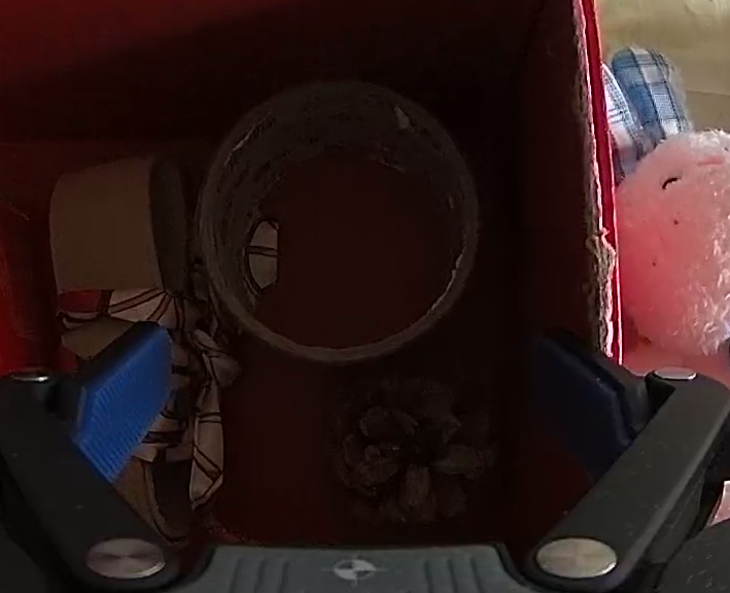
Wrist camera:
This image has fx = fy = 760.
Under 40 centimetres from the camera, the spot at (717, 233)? yep
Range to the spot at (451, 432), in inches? It's roughly 8.9 inches from the lens.
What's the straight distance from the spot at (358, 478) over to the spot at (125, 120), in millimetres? Around 147 millimetres, point to point.
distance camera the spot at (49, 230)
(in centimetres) That's 25.1 centimetres.
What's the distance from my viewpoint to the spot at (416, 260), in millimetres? The depth is 271 millimetres.
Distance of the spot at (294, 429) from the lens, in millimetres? 262 millimetres, roughly.
